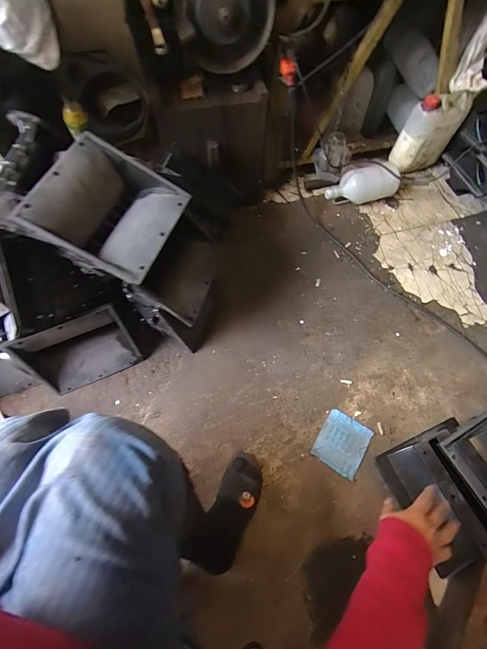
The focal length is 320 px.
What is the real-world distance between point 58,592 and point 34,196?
592 millimetres

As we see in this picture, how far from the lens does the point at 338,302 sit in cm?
100.8

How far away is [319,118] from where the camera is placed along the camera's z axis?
1089 mm

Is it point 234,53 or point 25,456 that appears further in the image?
point 234,53

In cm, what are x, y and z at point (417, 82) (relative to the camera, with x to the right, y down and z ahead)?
(67.5, -93.7, 122.3)

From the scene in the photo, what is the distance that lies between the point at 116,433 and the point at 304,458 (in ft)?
1.73

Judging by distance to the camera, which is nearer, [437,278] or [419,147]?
[437,278]

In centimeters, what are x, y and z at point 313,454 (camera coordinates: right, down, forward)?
(17.8, 32.9, 80.0)

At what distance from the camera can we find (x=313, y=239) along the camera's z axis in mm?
1116

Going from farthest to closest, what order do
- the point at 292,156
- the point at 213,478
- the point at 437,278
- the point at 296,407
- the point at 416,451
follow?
the point at 292,156, the point at 437,278, the point at 296,407, the point at 213,478, the point at 416,451

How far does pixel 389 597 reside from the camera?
0.34 metres

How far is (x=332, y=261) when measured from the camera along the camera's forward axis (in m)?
1.08

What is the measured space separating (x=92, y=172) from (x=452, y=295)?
1084 mm

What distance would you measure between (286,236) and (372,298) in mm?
365

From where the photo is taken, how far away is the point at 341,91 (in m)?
1.03

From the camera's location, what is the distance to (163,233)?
2.093ft

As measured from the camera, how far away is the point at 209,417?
839 millimetres

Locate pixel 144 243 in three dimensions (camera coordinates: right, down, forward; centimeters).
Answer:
(-19.6, -15.9, 62.3)

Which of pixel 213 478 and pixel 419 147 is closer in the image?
pixel 213 478

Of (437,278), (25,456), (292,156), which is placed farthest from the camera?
(292,156)

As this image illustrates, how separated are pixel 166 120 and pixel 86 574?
97.4 centimetres

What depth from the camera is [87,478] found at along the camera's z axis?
0.38 meters

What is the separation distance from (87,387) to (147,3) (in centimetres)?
105.2
